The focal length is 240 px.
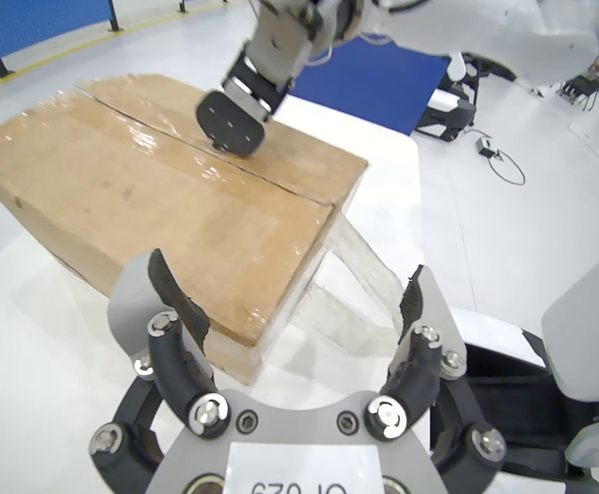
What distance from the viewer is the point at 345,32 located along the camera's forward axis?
21.5cm

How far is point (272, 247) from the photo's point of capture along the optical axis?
16.9cm

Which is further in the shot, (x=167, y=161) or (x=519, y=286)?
(x=519, y=286)

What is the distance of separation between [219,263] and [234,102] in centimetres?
14.0

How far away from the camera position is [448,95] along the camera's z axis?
2.17 meters

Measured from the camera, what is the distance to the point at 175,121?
0.24 m

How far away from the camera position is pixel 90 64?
2010 mm

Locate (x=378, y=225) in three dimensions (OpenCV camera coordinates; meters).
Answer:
(0.150, -0.041, 0.458)

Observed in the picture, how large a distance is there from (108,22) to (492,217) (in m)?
4.37

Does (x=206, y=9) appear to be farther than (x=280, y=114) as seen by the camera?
Yes

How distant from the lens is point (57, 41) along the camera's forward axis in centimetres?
205.8

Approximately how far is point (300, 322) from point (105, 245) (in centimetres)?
22.9

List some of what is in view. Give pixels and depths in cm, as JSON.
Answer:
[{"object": "table", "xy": [50, 336], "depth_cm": 23.9}]

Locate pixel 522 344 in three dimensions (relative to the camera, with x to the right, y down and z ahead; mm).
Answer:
(704, 306, 705)

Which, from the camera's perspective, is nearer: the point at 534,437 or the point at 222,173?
the point at 222,173

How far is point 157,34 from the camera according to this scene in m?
2.70

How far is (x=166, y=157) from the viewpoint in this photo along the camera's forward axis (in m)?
0.21

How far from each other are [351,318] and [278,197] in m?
0.21
